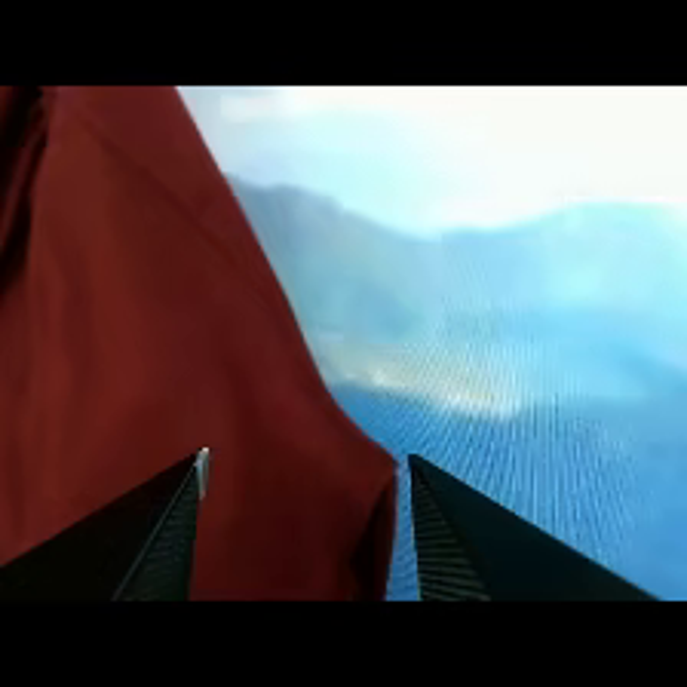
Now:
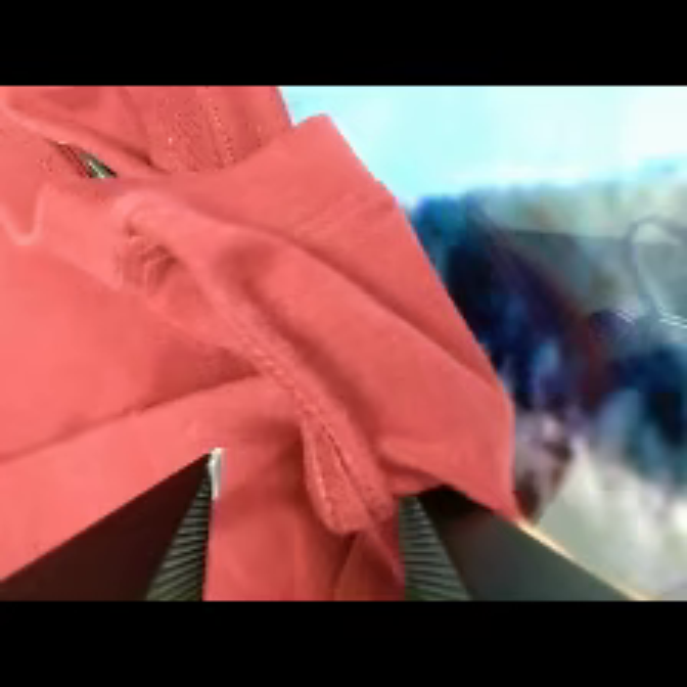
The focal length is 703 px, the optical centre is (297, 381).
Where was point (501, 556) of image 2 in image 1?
on the gripper
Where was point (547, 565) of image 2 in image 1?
on the gripper
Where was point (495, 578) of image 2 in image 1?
on the gripper
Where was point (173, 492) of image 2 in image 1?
on the gripper
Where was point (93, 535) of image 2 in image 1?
on the gripper
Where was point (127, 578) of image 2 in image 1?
on the gripper
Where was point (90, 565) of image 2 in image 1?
on the gripper
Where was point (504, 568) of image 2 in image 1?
on the gripper
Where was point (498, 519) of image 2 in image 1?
on the gripper
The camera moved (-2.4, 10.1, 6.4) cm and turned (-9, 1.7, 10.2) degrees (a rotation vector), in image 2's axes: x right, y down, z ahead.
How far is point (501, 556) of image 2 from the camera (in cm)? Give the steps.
In image 1: it moves with the camera, so can't triangulate
Depth ≈ 10.6 cm
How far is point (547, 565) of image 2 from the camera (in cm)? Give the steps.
In image 1: it moves with the camera, so can't triangulate
Depth ≈ 10.0 cm
